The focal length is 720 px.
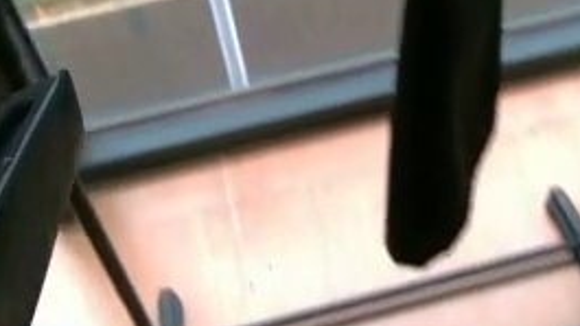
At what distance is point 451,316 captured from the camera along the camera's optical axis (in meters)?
1.272

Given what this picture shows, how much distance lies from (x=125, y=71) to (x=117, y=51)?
0.054m

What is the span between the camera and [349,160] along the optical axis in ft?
4.864

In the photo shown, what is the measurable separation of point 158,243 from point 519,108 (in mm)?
791

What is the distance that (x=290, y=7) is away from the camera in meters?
1.384

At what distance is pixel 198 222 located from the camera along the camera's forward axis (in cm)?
143.9

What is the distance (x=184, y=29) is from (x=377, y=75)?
0.414m

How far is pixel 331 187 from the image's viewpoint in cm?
144.9

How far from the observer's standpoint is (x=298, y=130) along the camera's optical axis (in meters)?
1.524

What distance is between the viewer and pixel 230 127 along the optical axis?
1481 mm

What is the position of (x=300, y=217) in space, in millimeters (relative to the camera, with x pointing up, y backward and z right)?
(-105, -1414, 21)

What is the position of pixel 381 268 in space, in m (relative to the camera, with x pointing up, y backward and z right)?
(-0.193, -1.341, 0.170)

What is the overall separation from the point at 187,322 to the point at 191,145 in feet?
1.222

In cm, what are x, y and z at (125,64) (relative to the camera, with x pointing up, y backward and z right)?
(19.9, -142.6, -32.9)

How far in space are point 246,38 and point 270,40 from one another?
0.160 ft

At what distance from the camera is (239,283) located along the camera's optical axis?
135.1cm

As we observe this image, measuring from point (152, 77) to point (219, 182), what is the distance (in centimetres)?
25.8

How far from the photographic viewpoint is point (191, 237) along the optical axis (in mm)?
1421
